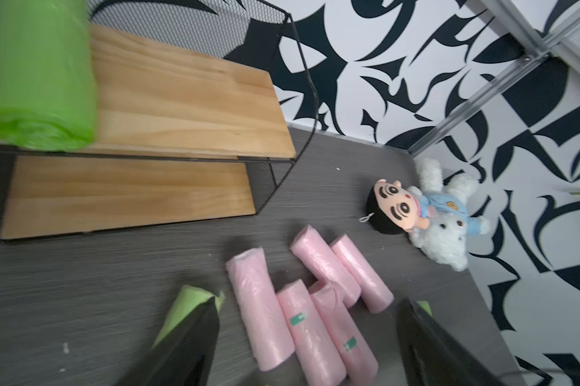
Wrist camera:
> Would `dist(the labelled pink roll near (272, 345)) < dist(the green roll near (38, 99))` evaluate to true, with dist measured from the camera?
no
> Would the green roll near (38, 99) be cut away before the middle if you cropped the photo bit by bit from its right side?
no
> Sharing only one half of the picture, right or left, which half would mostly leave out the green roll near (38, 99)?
right
